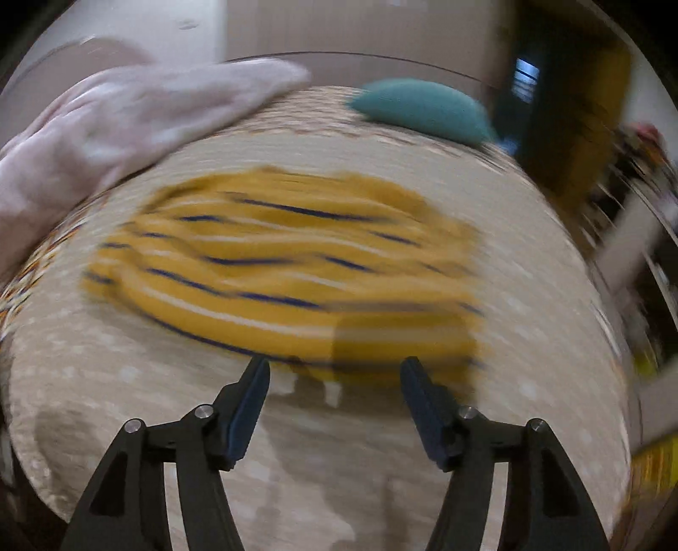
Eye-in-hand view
Euclidean the beige dotted bedspread located at [148, 403]–the teal pillow located at [420, 110] = 78.5 cm.
proximity winner the teal pillow located at [420, 110] vs pixel [265, 426] = Pixel [265, 426].
the beige dotted bedspread located at [148, 403] observed depth = 15.2 cm.
viewer distance to pixel [362, 129] = 56.9 cm.
pixel [451, 148] z-depth = 53.4 cm.
farther target (pixel [179, 95], pixel [243, 179]) = Pixel [179, 95].
